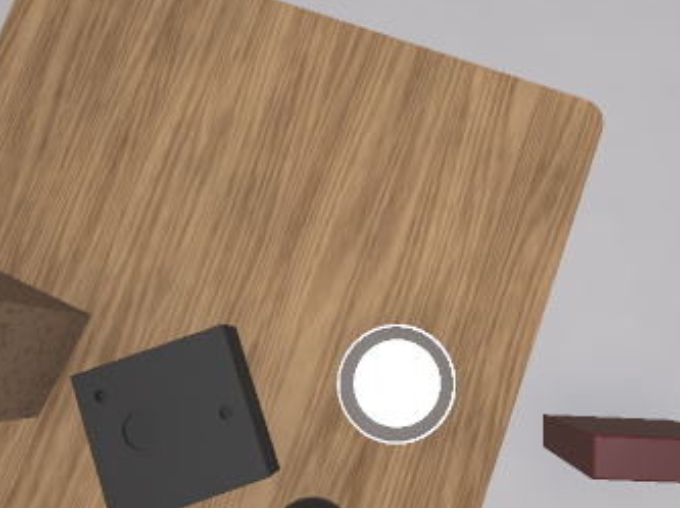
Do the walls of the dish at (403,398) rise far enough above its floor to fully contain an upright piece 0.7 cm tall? Yes.
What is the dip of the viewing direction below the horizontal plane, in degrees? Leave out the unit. 79
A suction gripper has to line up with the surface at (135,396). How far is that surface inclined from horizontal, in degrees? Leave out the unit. 1
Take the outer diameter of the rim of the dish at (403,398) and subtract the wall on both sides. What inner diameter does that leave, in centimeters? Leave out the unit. 5.5
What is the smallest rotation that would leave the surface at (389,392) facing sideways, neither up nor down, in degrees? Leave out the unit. 90
